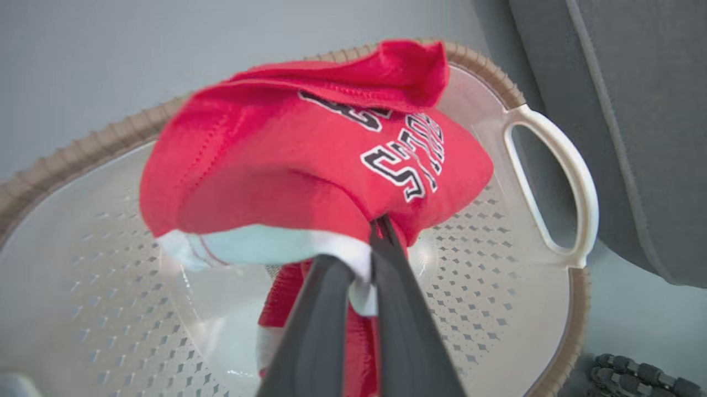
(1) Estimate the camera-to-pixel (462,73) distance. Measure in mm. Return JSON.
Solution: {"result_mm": 163}
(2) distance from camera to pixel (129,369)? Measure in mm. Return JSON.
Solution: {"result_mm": 153}
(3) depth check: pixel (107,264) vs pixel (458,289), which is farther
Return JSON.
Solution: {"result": "pixel (458,289)"}
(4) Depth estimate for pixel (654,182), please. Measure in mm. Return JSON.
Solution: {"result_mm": 243}
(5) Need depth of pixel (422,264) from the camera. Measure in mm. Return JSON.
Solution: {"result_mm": 314}
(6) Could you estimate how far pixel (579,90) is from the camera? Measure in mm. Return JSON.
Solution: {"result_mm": 283}
